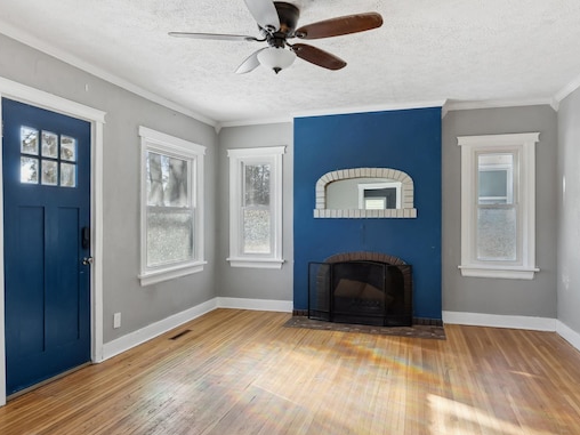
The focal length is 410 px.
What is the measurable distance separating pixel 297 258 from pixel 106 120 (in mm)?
2837

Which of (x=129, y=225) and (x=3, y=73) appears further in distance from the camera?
(x=129, y=225)

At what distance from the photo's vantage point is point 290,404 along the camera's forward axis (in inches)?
115

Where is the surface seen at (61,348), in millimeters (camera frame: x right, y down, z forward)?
(-1886, 1080, 3326)

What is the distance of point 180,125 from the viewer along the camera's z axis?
4.98 m

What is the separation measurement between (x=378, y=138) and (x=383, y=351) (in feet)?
8.26

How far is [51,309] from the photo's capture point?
3.23 metres

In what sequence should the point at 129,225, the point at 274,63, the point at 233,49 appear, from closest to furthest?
the point at 274,63 < the point at 233,49 < the point at 129,225

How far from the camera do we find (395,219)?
5074mm

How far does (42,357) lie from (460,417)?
3.10m

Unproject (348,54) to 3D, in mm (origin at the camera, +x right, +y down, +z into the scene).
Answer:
(483, -1352, 3425)

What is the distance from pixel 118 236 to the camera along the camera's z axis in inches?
155

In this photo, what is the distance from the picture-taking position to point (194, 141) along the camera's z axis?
5.28 meters

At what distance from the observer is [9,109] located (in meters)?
2.87

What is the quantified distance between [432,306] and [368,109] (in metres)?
2.50

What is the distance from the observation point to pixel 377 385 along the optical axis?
327 centimetres

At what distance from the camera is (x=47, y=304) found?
10.5 ft

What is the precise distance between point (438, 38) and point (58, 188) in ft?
10.5

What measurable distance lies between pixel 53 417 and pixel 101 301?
1180 millimetres

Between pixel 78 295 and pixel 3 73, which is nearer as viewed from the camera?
pixel 3 73

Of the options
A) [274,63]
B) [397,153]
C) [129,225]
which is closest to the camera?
[274,63]

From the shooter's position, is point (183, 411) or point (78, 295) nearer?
point (183, 411)

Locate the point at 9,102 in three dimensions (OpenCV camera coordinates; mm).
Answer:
(-2002, -823, 2869)
